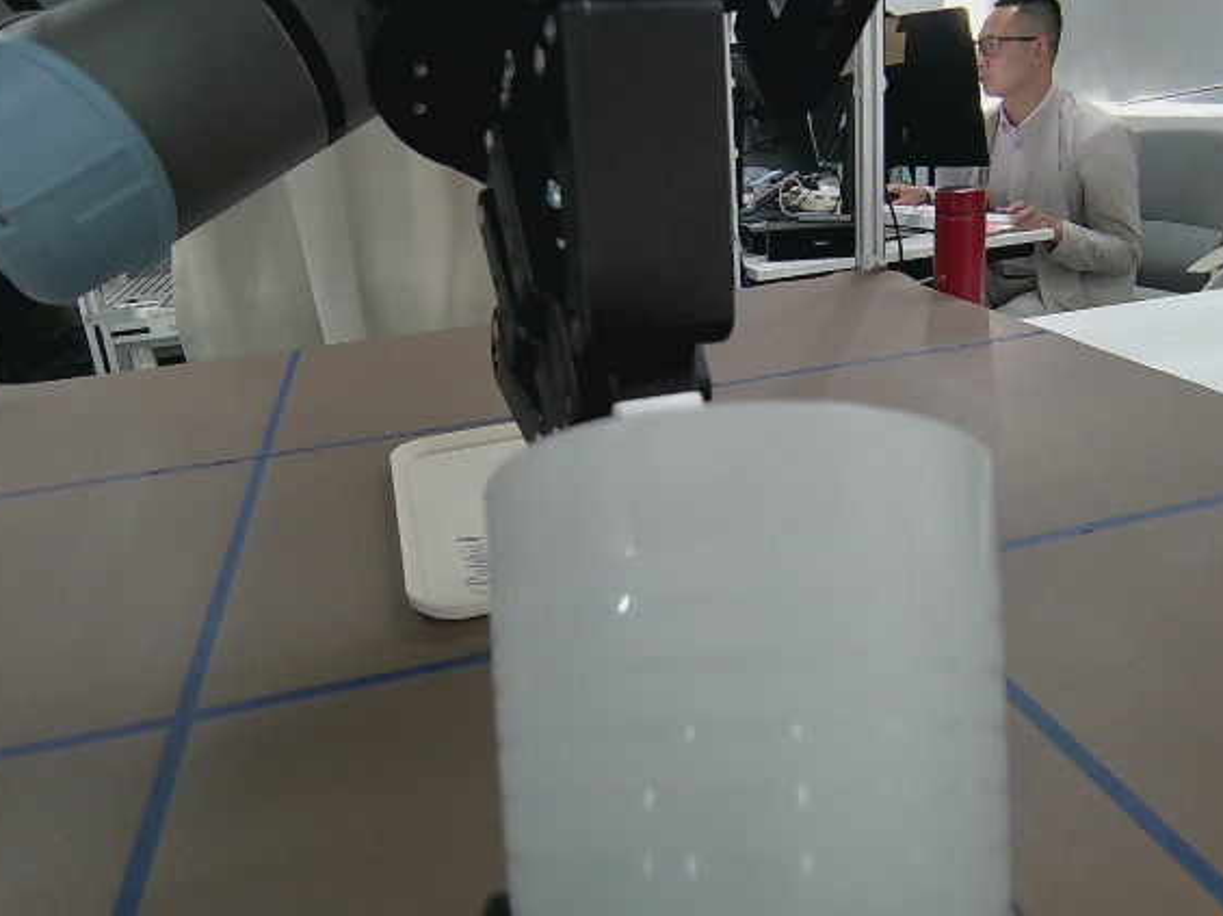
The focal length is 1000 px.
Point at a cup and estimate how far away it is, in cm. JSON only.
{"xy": [750, 611], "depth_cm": 12.2}
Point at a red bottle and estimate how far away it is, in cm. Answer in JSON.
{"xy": [960, 206], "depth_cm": 126.2}
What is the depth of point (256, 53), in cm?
28.4
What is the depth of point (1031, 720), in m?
0.464
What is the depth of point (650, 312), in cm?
20.0
